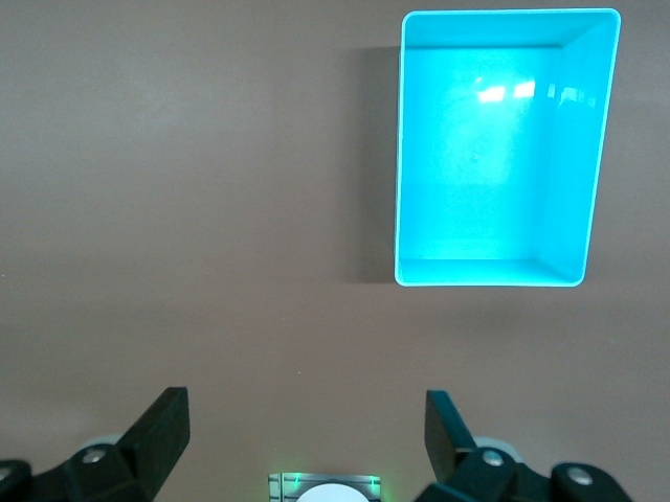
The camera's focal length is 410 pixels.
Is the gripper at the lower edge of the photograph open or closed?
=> It is open.
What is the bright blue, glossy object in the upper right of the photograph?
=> It is an empty rectangular bin.
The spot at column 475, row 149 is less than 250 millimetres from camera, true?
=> Nope.
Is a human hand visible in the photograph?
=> No, there is no human hand visible in the photograph.
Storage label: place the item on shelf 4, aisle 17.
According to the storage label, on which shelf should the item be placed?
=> Shelf 4.
